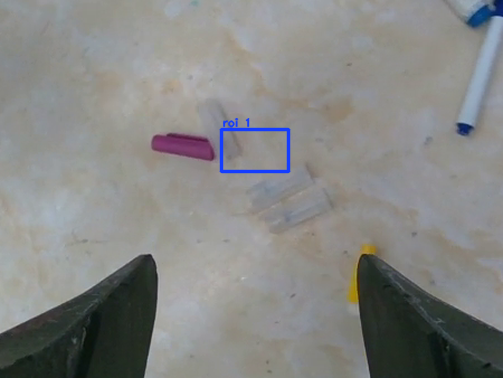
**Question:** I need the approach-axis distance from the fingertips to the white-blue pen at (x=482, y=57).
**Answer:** about 16.3 cm

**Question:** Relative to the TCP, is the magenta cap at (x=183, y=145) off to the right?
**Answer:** no

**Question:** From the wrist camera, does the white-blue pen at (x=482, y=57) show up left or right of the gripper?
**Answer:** right

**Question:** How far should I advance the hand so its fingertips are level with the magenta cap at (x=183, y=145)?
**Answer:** about 14.4 cm

